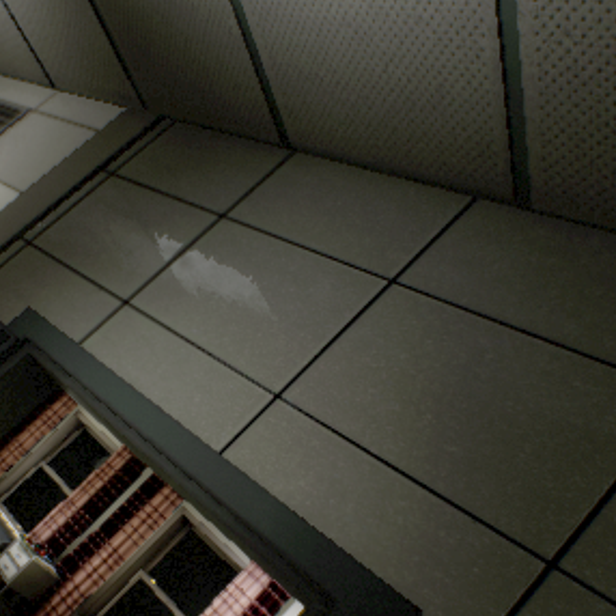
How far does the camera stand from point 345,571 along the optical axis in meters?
1.43

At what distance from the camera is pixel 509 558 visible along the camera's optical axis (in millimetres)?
1382

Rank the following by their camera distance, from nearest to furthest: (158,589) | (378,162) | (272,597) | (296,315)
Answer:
(296,315)
(378,162)
(272,597)
(158,589)

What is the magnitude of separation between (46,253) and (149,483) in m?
5.82

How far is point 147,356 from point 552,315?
1181 millimetres

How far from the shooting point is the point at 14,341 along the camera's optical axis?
2.38 m

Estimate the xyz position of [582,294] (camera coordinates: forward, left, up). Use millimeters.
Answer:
(1828, -672, 20)

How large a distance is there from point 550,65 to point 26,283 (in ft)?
6.52

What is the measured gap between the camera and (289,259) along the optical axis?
2.29 m

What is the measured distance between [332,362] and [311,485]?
39cm

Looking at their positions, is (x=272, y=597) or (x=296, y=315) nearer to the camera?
(x=296, y=315)

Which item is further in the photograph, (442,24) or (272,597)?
(272,597)

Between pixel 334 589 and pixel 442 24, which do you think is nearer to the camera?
pixel 334 589

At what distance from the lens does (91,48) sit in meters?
3.36

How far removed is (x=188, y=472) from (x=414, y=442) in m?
0.58

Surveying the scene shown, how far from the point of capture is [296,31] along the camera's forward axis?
227 cm

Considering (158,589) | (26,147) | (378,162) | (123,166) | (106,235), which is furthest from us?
(158,589)

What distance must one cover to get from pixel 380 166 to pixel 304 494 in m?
1.23

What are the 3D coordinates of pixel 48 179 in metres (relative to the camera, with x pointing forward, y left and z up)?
(3.24, 1.23, 0.59)

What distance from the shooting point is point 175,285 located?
239 centimetres

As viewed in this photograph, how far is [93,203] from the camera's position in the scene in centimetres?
299

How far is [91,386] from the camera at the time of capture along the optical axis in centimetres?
210

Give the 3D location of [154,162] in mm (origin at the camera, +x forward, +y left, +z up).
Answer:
(3068, 688, 616)
